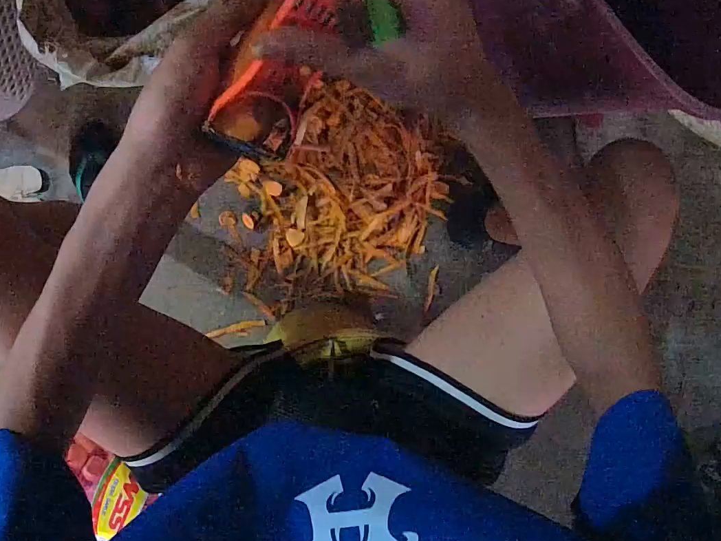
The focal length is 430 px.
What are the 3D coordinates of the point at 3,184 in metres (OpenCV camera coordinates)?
(-0.739, -0.184, 0.648)

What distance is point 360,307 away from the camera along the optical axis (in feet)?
2.663

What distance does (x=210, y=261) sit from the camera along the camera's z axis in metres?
0.757

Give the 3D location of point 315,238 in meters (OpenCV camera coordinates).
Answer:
(-0.082, -0.059, 0.769)

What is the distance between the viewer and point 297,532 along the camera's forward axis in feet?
0.752

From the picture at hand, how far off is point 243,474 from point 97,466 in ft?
2.040

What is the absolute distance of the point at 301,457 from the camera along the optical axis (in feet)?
0.874

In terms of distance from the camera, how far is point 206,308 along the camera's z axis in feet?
2.530

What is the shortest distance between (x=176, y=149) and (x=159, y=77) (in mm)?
42

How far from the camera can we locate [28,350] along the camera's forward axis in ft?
0.676

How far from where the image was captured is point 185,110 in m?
0.200

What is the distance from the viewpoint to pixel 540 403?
0.368m

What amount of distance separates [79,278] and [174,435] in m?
0.190

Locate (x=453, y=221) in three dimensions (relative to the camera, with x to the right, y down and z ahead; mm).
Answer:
(182, -92, 811)

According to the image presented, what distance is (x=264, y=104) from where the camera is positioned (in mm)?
219

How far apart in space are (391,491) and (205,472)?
0.379ft
